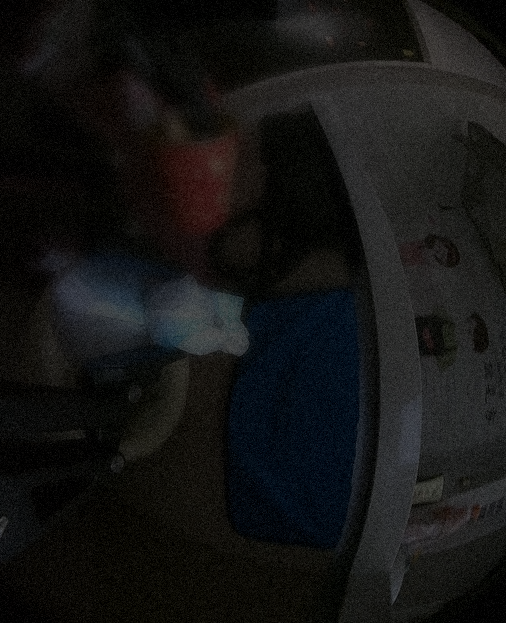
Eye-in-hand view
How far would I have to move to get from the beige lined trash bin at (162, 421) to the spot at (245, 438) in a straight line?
approximately 0.120 m
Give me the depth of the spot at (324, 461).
approximately 0.227 m
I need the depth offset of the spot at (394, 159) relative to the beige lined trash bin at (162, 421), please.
approximately 0.532 m
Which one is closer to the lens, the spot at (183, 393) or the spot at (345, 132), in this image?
the spot at (183, 393)
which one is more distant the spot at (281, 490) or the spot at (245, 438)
the spot at (245, 438)
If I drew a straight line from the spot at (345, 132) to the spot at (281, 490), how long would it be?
approximately 1.247 m
